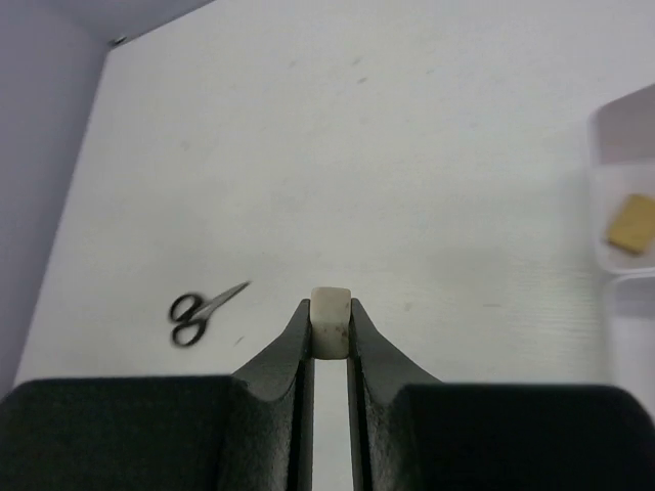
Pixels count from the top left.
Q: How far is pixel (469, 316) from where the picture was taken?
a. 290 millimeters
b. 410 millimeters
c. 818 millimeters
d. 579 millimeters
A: a
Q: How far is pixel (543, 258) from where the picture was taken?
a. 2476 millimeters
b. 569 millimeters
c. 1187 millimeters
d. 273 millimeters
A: d
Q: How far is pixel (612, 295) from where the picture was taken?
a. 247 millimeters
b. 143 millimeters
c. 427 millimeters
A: a
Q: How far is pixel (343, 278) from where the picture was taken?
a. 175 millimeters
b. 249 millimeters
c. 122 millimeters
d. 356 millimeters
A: d
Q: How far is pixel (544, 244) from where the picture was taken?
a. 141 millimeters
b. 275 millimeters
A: b
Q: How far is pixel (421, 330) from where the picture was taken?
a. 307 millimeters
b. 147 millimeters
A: a
